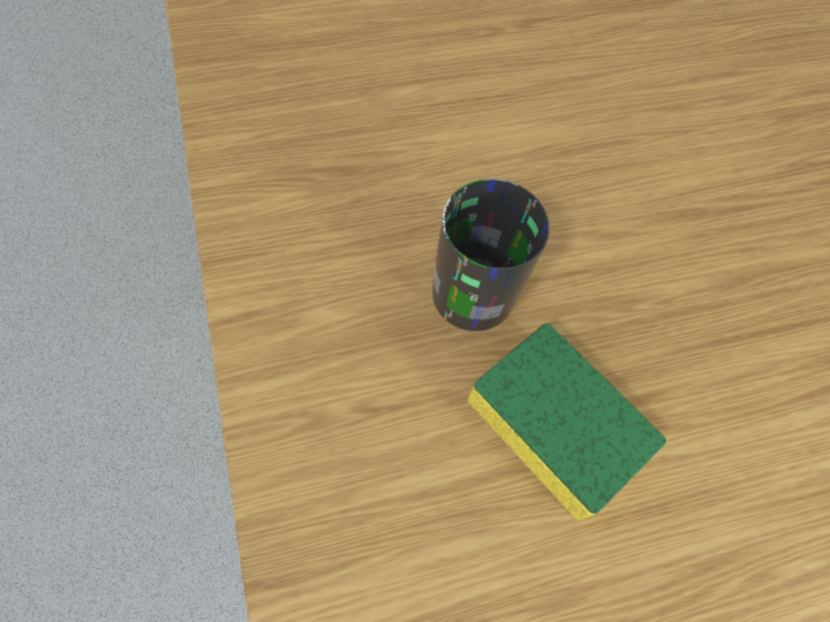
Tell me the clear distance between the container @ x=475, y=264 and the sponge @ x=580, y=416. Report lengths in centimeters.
~2.4 centimeters
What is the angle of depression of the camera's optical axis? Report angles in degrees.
~65 degrees
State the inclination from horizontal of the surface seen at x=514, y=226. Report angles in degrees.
~89 degrees
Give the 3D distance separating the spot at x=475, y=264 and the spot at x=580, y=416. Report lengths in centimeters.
~11.7 centimeters
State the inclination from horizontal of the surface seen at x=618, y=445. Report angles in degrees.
~0 degrees
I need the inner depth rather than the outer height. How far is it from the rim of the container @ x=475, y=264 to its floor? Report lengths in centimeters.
~9.2 centimeters
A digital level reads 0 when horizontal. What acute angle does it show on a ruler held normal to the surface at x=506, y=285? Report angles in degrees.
~1 degree
